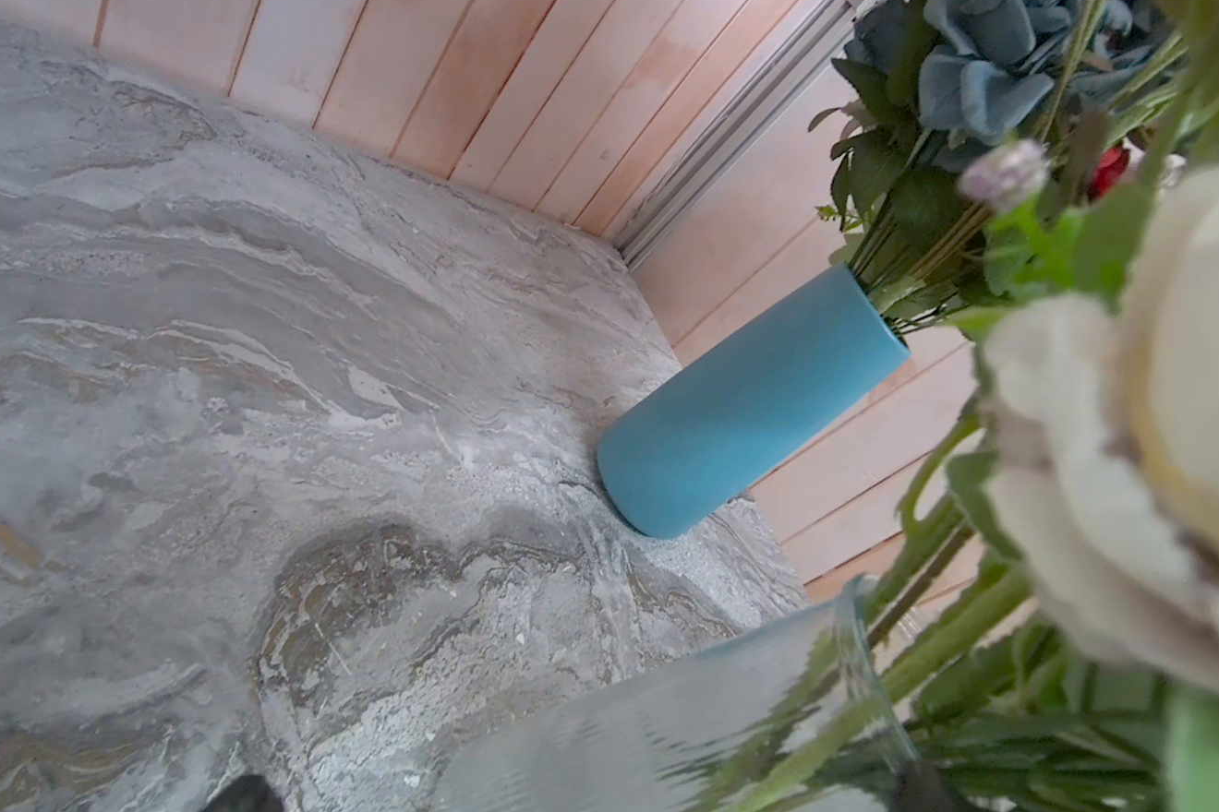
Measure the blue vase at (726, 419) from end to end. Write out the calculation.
Real size: about 21.2 cm
Opposite edges: (613, 504), (875, 310)
Size in pixels = sqrt((875 - 613)^2 + (504 - 310)^2) = 326 px
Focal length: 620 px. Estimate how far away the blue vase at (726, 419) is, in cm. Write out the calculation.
Depth = focal length * real size / size in pixels = 620 * 21.2 / 326 = 40.3 cm
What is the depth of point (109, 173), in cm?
32.4
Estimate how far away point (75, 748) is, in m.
0.201
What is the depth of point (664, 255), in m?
0.789
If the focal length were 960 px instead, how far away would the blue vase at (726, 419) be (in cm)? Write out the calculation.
Depth = focal length * real size / size in pixels = 960 * 21.2 / 326 = 62.4 cm
